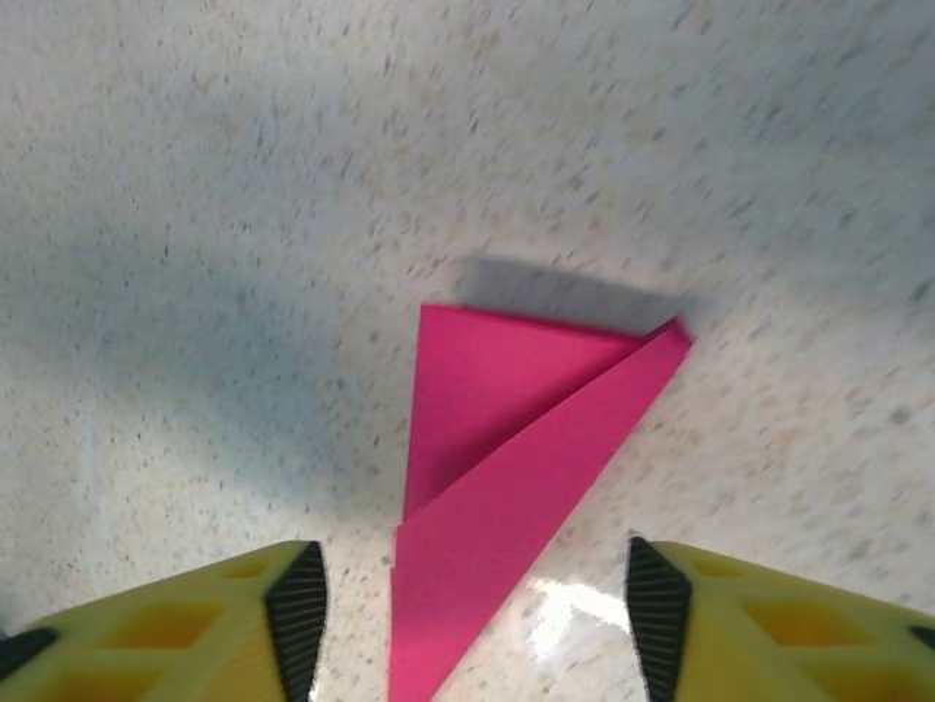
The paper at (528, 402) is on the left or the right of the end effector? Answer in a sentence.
For the paper, it's right.
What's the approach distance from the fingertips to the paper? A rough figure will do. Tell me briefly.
0.09 m in the pointing direction.
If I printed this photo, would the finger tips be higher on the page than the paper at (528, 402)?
No.
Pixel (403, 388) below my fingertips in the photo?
No.
